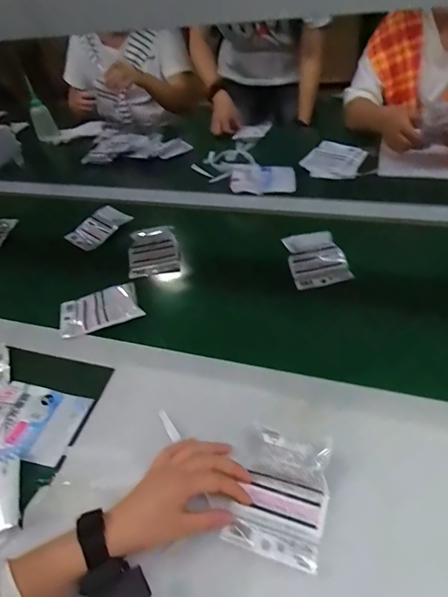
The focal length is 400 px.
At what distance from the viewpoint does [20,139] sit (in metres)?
1.245

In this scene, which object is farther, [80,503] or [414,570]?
[80,503]

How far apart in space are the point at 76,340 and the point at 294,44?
1.094 m

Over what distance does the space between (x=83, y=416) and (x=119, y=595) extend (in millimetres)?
227

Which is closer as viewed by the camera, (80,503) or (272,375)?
(80,503)

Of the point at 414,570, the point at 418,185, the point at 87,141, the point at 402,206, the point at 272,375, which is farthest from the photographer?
the point at 87,141

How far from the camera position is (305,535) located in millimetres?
406

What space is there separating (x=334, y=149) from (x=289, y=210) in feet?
0.902

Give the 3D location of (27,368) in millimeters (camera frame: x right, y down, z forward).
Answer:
(-291, 103, 600)

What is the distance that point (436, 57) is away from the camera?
40.44 inches

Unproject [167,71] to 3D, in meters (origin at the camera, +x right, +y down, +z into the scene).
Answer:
(-0.189, -0.758, 1.349)

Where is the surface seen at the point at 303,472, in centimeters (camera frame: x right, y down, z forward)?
(8.5, 18.5, 43.2)

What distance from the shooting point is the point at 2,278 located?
91.7 centimetres

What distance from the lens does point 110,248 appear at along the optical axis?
0.886 metres

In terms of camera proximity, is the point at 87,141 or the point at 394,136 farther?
the point at 87,141

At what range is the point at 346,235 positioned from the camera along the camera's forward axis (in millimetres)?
761

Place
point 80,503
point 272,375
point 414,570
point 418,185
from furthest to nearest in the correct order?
point 418,185
point 272,375
point 80,503
point 414,570

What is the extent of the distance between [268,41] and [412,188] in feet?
2.126

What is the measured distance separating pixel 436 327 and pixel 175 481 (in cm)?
52.7

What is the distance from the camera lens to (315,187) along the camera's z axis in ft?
3.476

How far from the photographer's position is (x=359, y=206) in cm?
84.6

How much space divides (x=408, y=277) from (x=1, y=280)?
2.793ft

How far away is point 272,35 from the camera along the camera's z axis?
3.818 ft
